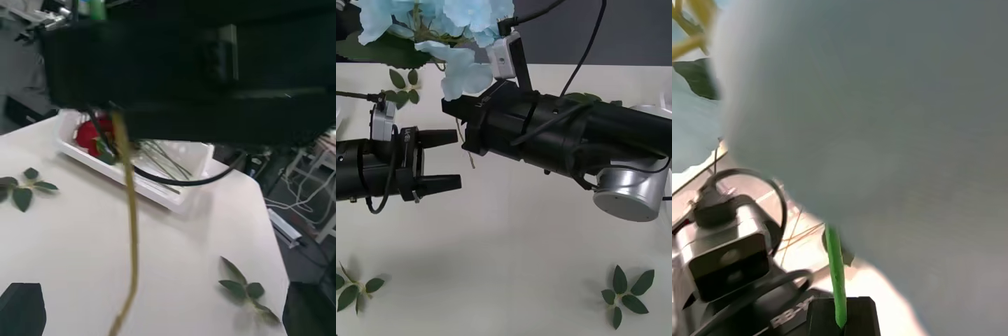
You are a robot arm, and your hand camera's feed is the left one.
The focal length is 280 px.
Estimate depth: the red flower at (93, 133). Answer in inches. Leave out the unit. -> 27.3
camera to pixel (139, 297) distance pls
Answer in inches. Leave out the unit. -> 16.5
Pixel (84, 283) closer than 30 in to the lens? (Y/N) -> Y
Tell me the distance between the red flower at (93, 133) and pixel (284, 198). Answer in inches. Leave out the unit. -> 118.6
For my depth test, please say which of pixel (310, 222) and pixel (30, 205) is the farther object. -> pixel (310, 222)
